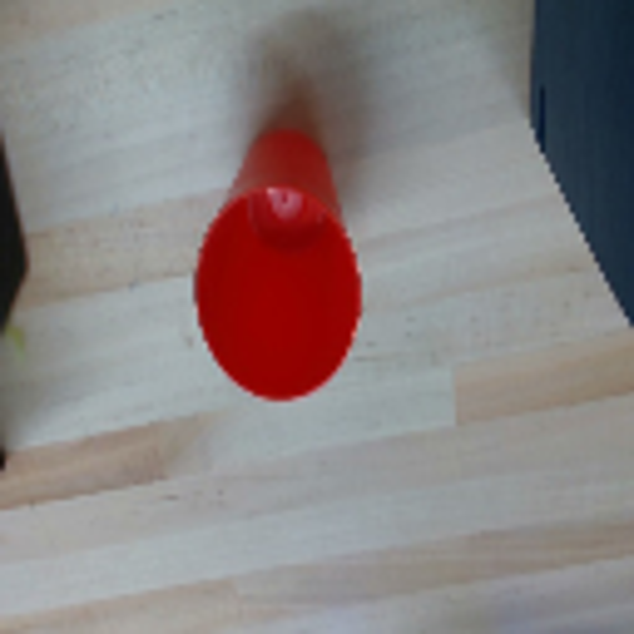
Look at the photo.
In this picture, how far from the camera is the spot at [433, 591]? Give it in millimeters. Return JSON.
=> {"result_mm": 440}
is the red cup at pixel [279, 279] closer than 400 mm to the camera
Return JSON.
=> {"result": true}
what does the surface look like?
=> light wood with plank-like strips
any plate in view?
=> no, no plate
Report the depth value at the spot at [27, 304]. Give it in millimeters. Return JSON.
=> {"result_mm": 354}
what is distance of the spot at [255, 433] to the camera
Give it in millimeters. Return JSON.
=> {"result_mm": 389}
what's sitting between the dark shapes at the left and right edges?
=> a red cup
